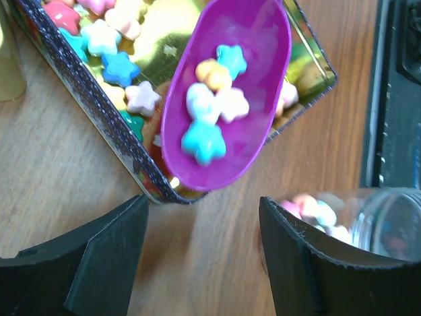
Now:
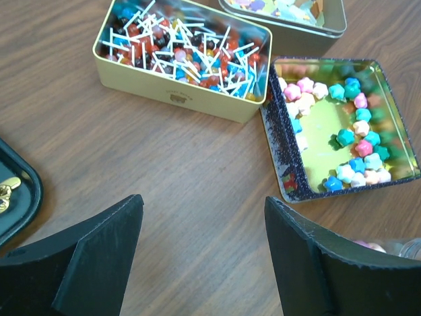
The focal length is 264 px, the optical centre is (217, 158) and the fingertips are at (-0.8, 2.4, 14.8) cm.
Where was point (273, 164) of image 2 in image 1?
[113, 151]
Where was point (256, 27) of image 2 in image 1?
out of view
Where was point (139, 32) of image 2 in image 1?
out of view
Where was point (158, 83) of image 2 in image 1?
out of view
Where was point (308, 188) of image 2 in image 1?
[177, 198]
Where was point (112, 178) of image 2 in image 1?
out of view
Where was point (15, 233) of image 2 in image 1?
out of view
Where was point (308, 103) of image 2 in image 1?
[133, 11]
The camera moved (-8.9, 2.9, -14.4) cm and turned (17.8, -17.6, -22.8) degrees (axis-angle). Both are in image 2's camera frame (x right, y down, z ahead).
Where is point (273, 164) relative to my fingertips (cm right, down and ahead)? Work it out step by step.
Same point in image 1: (113, 151)
Lens distortion: small
Corrected for the turn = (113, 151) rotated by (-17.8, 17.6, 22.8) degrees = (191, 208)
Shift in x = 191 - 273 = -82 px
Pixels from centre = 191 - 217 = -26 px
Depth = (focal length * move right - pixels from centre * move ahead) / shift = (264 * (-8.9) - (-26) * (-14.4)) / (-82) = (-2349.6 - 374.4) / (-82) = -2724 / (-82) = 33.2 cm
Right of the camera = (x - centre x) * depth / focal length = (273 - 217) * 33.2 / 264 = 7.0 cm
Down from the camera = (y - centre y) * depth / focal length = (164 - 158) * 33.2 / 264 = 0.8 cm
From the fingertips = (right, down, depth) - fingertips = (7.0, 0.8, 33.2) - (-0.8, 2.4, 14.8) = (7.8, -1.6, 18.4) cm
Would the fingertips close on that exact spot? no
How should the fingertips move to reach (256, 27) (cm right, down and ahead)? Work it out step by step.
Same point in image 1: out of view, so can't triangulate
Depth by eye: about 32.8 cm
Right of the camera: about 4.8 cm
Down from the camera: about -16.5 cm
From the fingertips = (right, down, depth) - fingertips = (4.8, -16.5, 32.8) - (-0.8, 2.4, 14.8) = (5.6, -18.9, 18.0) cm
Would the fingertips close on that exact spot? no
